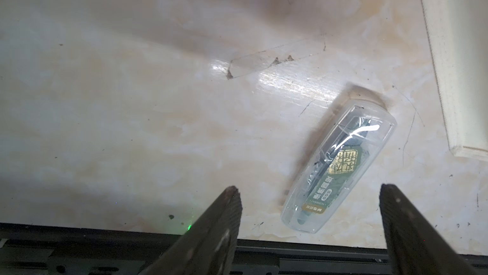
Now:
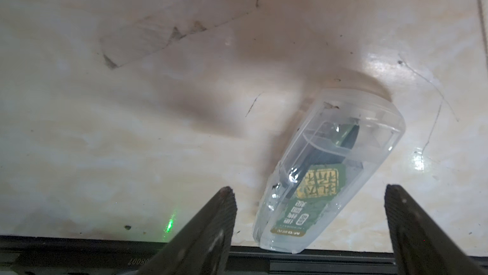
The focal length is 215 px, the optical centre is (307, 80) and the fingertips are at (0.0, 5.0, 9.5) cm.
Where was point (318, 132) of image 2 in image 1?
[347, 126]
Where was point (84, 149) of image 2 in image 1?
[177, 136]
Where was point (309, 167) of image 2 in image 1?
[341, 147]
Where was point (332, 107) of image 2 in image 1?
[360, 108]
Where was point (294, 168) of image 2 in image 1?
[329, 151]
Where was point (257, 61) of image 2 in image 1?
[316, 80]
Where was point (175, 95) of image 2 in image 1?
[259, 99]
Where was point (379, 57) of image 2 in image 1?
[382, 83]
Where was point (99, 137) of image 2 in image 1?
[194, 127]
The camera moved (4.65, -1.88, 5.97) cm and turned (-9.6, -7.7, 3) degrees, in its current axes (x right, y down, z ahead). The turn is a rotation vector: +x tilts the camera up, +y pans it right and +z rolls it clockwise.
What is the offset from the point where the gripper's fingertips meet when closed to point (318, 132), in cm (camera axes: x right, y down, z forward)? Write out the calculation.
In image 1: (347, 126)
Lens distortion: small
Corrected for the turn = (347, 126) rotated by (9.6, 7.7, -3) degrees = (378, 87)
Parallax in x = 378 − 318 = 60 px
Pixels from centre = 378 − 307 = 71 px
Depth = (focal length × move right − pixels from centre × move ahead) ÷ parallax = (215 × 4.65 − 71 × 5.97) ÷ 60 = (999.75 − 423.87) ÷ 60 = 575.88 ÷ 60 = 9.6 cm
Right of the camera = (x − centre x) × depth ÷ focal length = (318 − 307) × 9.6 ÷ 215 = 0.5 cm
Down from the camera = (y − centre y) × depth ÷ focal length = (132 − 80) × 9.6 ÷ 215 = 2.3 cm
Offset = (right, down, depth) − fingertips = (0.5, 2.3, 9.6) − (0.0, 5.0, 9.5) = (0.5, -2.7, 0.1) cm
Would the fingertips close on that exact spot? no
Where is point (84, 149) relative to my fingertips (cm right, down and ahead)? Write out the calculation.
In image 1: (177, 136)
Lens distortion: small
Corrected for the turn = (177, 136) rotated by (9.6, 7.7, -3) degrees = (219, 102)
Parallax in x = 219 − 84 = 135 px
Pixels from centre = 219 − 307 = -88 px
Depth = (focal length × move right − pixels from centre × move ahead) ÷ parallax = (215 × 4.65 − (-88) × 5.97) ÷ 135 = (999.75 − (-525.36)) ÷ 135 = 1525.11 ÷ 135 = 11.3 cm
Right of the camera ≈ -11.8 cm
Down from the camera ≈ 3.4 cm
Offset = (right, down, depth) − fingertips = (-11.8, 3.4, 11.3) − (0.0, 5.0, 9.5) = (-11.8, -1.6, 1.8) cm
Would the fingertips close on that exact spot? no
